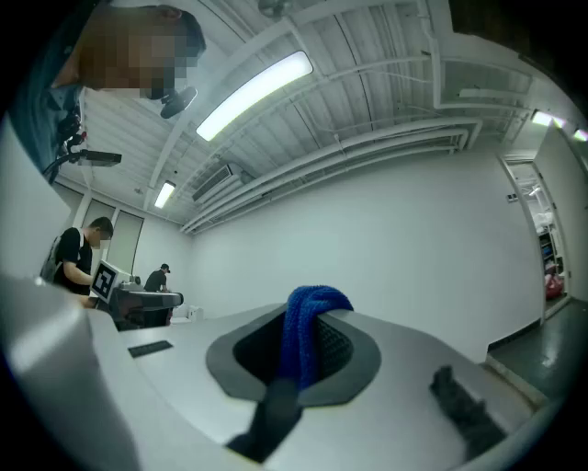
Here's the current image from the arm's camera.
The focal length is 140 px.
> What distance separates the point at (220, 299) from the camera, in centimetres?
230.9cm.
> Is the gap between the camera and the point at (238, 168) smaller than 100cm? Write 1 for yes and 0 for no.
0
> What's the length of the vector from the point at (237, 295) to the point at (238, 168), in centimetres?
203.1cm.
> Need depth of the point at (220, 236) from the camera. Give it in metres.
2.858m.
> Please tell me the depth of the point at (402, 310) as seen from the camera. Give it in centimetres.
100.4cm.
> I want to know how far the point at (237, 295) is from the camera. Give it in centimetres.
209.7cm.
